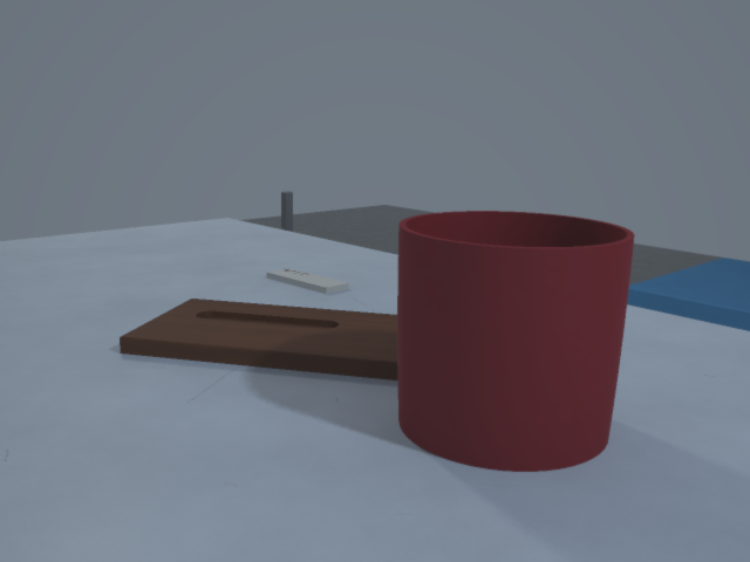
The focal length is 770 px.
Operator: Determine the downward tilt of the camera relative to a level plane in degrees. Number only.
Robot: 13
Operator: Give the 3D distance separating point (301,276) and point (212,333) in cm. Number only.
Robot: 14.7
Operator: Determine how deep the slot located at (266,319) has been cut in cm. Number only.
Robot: 0.4
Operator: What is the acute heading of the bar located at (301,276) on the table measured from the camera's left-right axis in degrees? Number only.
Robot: 44
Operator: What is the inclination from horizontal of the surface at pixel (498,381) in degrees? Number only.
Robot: 88
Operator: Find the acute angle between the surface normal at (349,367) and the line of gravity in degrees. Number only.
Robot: 90
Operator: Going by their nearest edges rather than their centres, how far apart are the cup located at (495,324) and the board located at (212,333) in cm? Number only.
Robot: 0.8
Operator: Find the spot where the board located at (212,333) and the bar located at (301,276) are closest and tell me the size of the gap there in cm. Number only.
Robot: 6.3
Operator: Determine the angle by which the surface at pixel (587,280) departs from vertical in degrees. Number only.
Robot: 0
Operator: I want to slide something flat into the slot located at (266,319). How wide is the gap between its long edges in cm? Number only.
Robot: 1.5
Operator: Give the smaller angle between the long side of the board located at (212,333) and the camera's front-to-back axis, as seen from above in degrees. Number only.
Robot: 78
